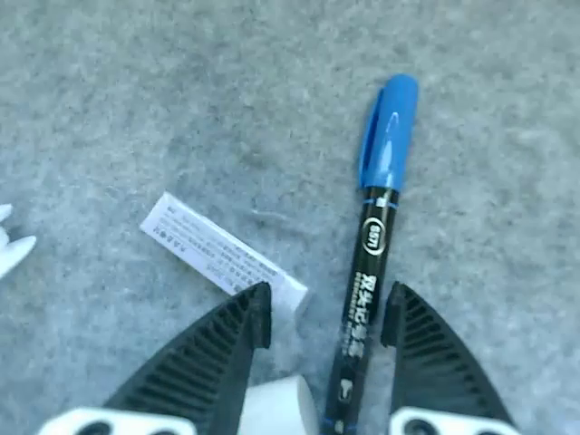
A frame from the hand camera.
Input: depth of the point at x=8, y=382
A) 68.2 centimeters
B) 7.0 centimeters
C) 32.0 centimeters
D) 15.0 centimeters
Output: D
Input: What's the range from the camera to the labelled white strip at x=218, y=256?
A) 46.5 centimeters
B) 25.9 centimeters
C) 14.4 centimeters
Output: C
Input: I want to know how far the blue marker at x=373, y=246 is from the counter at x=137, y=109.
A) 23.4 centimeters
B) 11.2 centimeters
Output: B
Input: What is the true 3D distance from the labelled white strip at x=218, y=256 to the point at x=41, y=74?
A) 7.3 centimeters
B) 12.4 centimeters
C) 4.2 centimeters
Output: B
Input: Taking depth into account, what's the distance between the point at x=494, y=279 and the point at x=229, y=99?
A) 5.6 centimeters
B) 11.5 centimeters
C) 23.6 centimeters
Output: B
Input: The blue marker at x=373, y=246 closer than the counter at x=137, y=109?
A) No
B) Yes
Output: B
